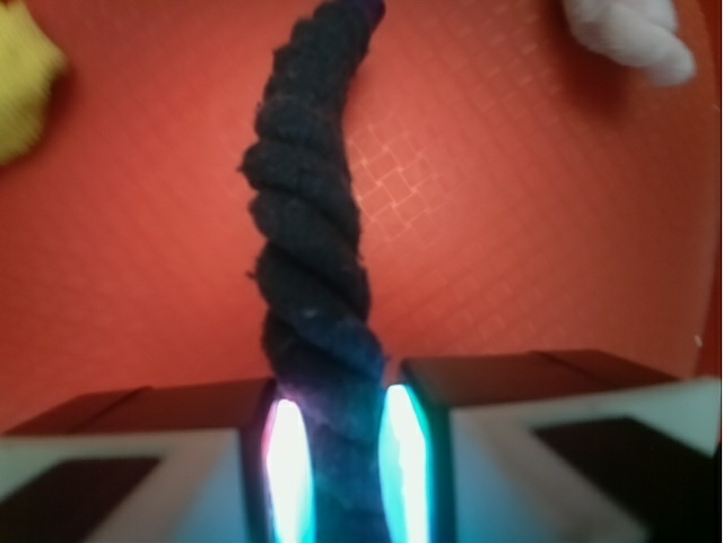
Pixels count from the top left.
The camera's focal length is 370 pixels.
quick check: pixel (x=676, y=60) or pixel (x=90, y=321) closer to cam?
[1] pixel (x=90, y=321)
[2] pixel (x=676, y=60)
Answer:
2
